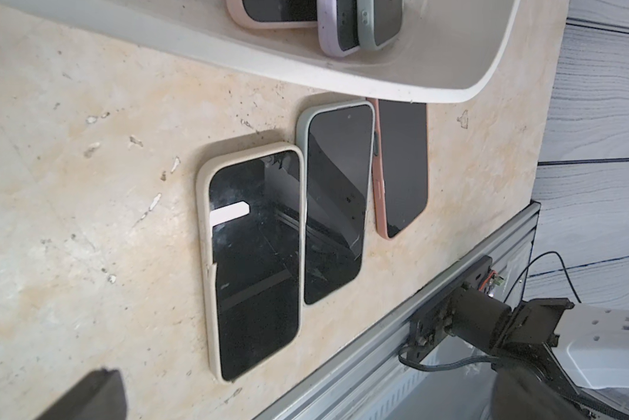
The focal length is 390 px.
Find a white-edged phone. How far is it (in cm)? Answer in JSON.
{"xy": [253, 182], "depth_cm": 24.2}
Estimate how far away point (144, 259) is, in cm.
21.5
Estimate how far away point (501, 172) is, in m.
0.549
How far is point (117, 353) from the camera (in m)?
0.217
